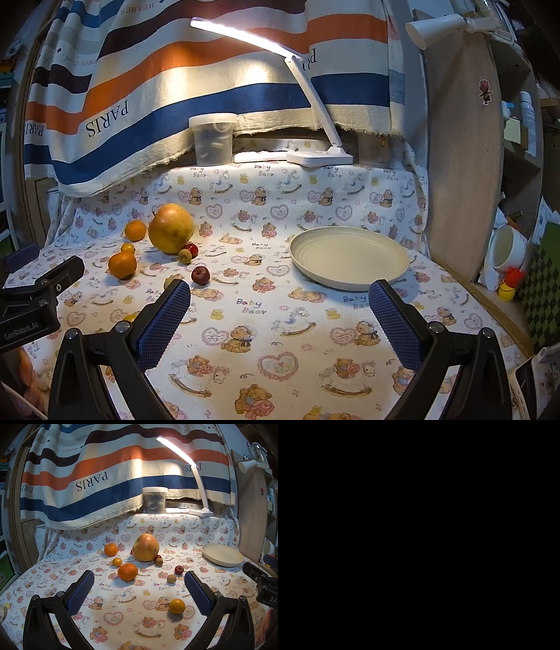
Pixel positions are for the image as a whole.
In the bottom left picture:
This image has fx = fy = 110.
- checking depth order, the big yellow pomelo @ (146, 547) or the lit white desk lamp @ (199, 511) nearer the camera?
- the big yellow pomelo
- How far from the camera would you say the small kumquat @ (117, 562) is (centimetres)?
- approx. 30.9 centimetres
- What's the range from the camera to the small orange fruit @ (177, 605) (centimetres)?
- approx. 14.8 centimetres
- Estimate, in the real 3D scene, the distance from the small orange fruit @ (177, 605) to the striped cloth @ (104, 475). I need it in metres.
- approx. 0.423 metres
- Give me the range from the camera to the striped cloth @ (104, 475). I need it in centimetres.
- approx. 31.6 centimetres
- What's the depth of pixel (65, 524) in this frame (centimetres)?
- approx. 31.4 centimetres
